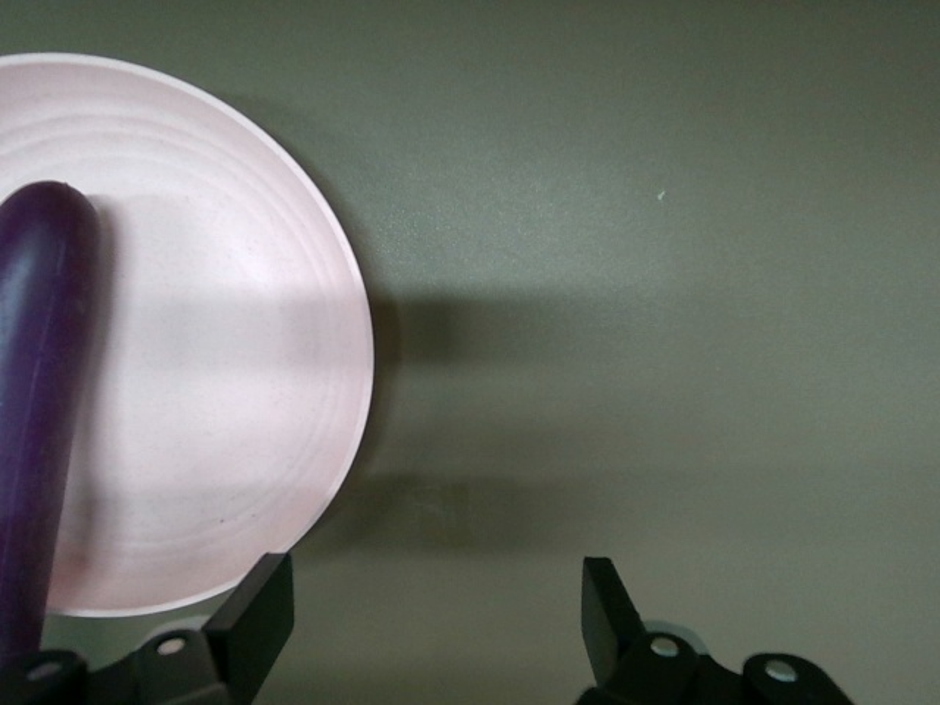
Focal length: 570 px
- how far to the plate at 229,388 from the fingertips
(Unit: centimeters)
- 11.7 cm
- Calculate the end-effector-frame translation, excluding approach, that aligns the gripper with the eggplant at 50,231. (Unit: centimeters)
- 12.8 cm to the left, then 10.2 cm up
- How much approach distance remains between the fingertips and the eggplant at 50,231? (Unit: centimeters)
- 2.8 cm
